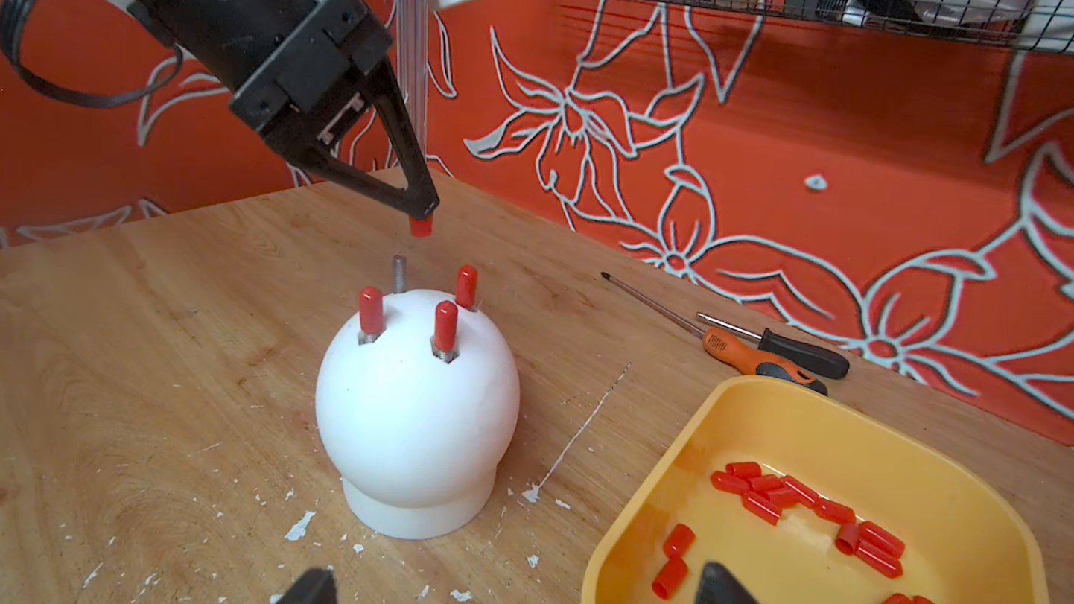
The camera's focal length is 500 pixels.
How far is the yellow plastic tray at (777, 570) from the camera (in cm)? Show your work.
True size ≈ 22.0 cm
Opposite edges: (587, 569), (1043, 572)
Size in pixels = √((1043 - 587)² + (572 - 569)²) = 456 px
Depth = focal length · true size / size in pixels = 500 · 22.0 / 456 = 24.1 cm
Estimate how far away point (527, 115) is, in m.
0.735
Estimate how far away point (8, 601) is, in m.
0.247
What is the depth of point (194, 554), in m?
0.275
